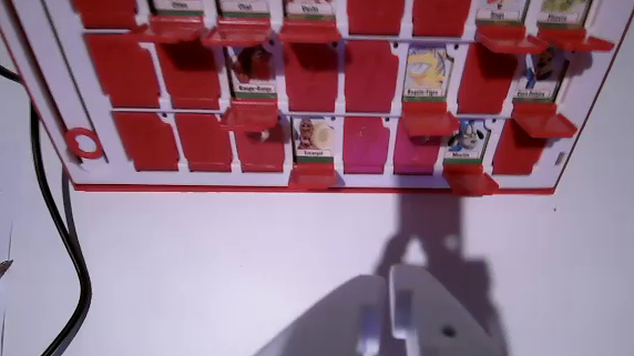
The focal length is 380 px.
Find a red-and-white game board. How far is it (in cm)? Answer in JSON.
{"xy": [323, 82], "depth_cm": 21.1}
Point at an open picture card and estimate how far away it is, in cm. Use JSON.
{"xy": [312, 140], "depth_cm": 23.5}
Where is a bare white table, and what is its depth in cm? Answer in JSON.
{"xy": [211, 271], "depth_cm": 25.0}
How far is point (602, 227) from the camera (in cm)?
26.8
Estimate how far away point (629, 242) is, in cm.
26.7
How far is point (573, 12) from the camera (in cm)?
19.4
